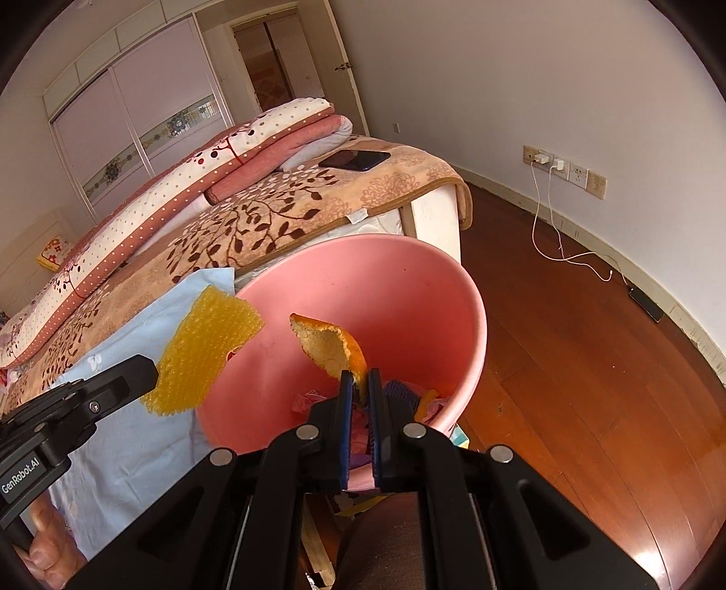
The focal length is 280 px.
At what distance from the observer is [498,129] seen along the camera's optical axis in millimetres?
1001

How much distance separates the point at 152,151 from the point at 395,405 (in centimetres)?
287.0

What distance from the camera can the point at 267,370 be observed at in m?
0.280

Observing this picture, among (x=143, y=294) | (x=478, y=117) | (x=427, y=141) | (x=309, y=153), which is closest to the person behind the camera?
(x=143, y=294)

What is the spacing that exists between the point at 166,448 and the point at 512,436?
64.3 centimetres

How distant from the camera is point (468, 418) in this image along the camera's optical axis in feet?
1.929

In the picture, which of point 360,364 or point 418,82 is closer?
point 360,364

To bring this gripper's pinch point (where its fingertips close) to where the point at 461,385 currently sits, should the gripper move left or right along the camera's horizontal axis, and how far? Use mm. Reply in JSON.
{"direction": "right", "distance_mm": 49}

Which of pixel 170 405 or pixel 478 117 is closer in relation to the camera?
pixel 170 405

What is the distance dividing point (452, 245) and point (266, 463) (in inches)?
21.44

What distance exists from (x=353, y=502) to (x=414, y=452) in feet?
0.992

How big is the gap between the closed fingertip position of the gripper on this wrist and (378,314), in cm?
18.3

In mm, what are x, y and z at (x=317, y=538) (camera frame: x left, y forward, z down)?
(93, 450, 498)

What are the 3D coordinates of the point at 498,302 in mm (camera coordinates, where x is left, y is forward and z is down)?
(-429, 797, -19)

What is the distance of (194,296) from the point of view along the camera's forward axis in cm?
33.3

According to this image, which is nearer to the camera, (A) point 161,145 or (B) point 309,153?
(B) point 309,153

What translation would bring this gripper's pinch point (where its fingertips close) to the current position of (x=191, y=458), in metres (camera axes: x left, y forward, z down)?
(0.131, 0.034, 0.079)

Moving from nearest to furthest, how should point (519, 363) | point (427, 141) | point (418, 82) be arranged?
point (519, 363) → point (418, 82) → point (427, 141)

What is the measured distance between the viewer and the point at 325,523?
47.8 centimetres

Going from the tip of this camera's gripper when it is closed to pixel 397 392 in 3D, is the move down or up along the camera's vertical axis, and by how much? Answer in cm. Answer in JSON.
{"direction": "down", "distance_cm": 7.6}

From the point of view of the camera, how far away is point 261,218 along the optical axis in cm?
42.7

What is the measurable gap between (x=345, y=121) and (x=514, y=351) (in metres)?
0.736

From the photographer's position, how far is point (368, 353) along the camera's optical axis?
352 mm

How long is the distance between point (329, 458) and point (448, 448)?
0.034 m

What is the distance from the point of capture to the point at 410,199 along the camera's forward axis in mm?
425

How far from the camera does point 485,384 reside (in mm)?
633

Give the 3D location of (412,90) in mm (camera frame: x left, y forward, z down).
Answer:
(-335, 1387, -1419)
